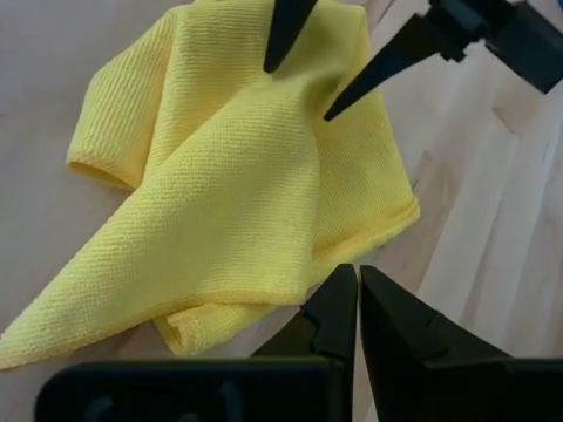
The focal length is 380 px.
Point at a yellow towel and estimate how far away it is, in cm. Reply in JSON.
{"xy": [273, 194], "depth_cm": 16.1}
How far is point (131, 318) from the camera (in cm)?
13.5
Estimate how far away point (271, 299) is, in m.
0.16
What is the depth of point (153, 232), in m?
0.14
